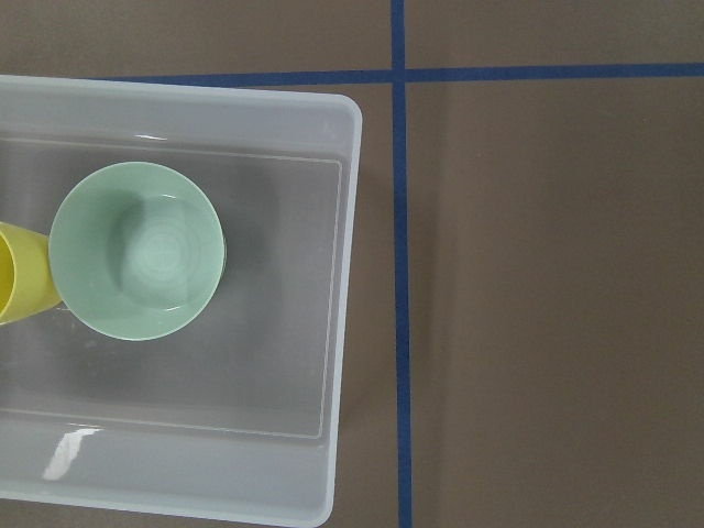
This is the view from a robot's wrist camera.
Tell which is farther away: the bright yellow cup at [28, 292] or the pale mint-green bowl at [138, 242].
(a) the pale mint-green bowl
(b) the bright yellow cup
(a)
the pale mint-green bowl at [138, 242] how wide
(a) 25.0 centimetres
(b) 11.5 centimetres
(b)
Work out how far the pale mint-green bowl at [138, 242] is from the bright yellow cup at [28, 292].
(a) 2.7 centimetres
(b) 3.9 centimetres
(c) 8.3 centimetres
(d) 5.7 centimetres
(c)
